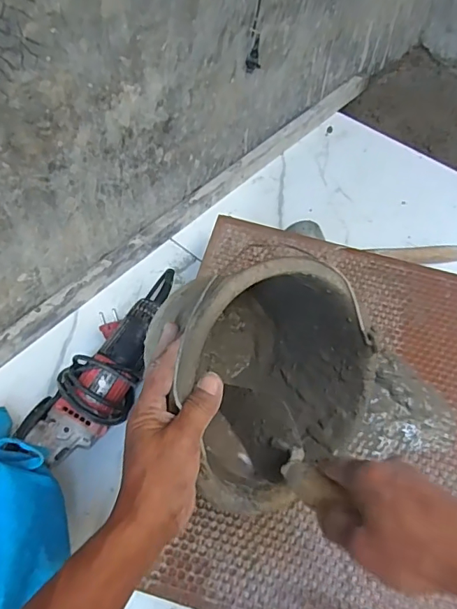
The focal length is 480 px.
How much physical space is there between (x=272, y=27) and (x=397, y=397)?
600 millimetres

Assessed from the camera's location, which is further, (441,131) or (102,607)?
(441,131)

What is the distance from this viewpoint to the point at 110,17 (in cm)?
54.8

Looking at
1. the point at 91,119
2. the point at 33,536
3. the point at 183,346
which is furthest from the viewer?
the point at 91,119

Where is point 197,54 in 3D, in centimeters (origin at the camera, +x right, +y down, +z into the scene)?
(-4.4, -35.1, 68.0)

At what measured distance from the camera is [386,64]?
1.17 meters

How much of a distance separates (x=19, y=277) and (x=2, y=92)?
25.4 centimetres

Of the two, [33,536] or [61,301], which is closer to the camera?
[33,536]

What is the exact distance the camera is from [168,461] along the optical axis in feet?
1.08

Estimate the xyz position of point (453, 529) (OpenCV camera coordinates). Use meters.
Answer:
(0.126, 0.126, 0.272)

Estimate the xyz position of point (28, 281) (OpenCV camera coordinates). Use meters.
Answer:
(-0.284, -0.033, 0.687)

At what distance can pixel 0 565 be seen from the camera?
471 mm

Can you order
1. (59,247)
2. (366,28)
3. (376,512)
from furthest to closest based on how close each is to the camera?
(366,28) > (59,247) > (376,512)

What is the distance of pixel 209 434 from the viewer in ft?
1.62

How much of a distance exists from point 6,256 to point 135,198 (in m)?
0.22

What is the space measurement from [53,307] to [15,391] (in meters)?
0.13

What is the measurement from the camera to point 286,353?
56.5 centimetres

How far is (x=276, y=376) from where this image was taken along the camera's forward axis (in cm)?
57.6

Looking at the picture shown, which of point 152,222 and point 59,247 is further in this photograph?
point 152,222

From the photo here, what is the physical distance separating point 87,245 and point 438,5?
1.01 m

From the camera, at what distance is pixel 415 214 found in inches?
34.41

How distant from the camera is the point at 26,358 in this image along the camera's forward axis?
69.8cm

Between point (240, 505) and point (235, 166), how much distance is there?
633mm
